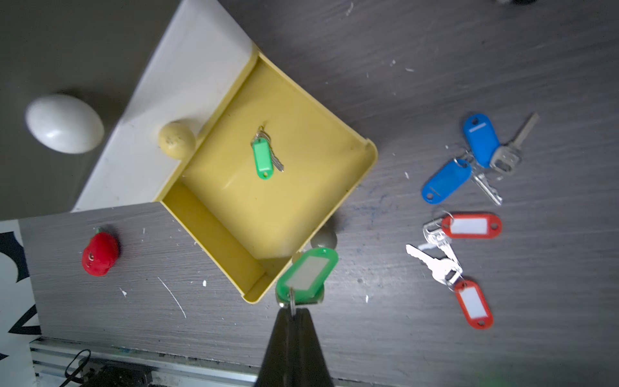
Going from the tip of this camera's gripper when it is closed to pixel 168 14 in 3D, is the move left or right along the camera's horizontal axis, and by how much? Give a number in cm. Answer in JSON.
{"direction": "left", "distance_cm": 7.6}

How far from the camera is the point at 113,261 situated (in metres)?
0.376

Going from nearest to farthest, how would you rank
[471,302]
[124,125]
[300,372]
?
[300,372]
[124,125]
[471,302]

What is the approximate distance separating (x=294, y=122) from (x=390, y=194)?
13.4cm

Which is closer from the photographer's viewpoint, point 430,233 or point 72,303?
point 430,233

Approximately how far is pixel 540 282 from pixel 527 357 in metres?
0.069

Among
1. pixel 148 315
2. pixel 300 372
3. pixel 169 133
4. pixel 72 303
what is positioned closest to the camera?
pixel 300 372

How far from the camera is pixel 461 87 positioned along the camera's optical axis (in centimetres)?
20.3

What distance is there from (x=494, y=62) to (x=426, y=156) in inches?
3.61

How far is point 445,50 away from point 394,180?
0.122m

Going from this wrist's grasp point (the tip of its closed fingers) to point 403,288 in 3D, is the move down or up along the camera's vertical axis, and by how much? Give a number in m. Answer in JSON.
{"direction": "down", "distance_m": 0.044}

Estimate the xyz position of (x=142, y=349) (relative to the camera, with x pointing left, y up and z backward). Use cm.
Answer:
(28.8, -26.5, -39.7)

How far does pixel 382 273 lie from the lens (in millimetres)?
243

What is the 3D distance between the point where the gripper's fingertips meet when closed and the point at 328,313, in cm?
19.7

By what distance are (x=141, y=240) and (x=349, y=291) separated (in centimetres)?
35.1

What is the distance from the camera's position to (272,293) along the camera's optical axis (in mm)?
294

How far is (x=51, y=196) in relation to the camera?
0.157 m

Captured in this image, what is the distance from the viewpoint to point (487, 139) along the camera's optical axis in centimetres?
19.7

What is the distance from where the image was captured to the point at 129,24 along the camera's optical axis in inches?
4.66

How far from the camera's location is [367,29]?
225mm

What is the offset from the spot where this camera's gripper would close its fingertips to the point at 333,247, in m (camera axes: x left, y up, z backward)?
(-0.035, 0.000, -0.128)

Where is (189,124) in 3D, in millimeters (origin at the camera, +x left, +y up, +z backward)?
(99, 60, -198)

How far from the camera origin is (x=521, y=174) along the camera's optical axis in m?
0.194

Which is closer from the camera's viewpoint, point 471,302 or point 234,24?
point 234,24

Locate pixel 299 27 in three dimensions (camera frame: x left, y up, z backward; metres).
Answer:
(0.000, 0.179, -0.248)

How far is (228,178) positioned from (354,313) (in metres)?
0.227

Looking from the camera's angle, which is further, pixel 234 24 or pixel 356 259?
pixel 356 259
